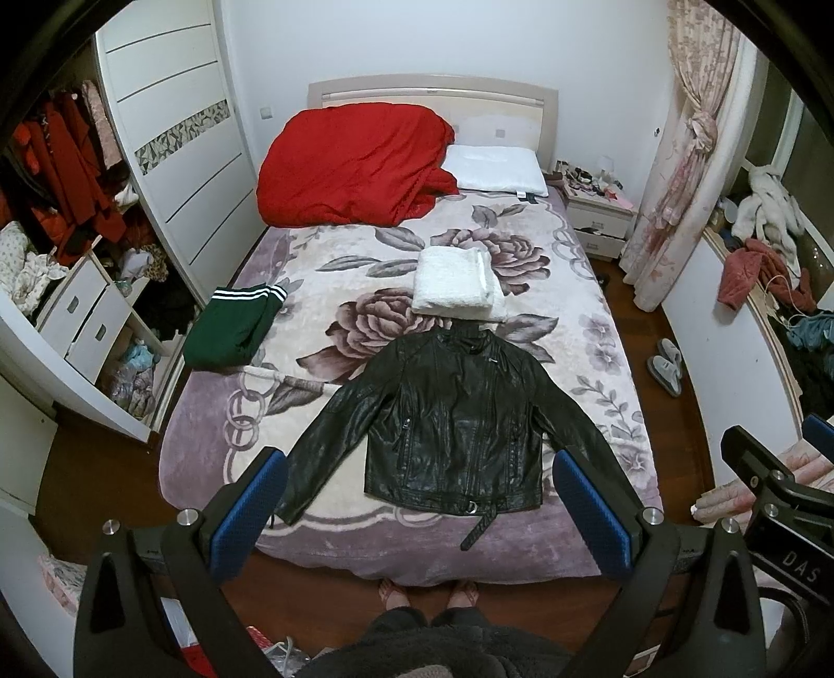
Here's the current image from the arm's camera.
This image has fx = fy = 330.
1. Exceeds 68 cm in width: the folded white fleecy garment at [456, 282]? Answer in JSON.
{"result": false}
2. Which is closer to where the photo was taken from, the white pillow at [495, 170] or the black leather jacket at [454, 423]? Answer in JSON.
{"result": "black leather jacket"}
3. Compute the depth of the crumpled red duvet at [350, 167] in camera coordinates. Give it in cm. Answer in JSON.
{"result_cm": 123.3}
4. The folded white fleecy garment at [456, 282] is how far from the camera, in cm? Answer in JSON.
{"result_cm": 95.2}
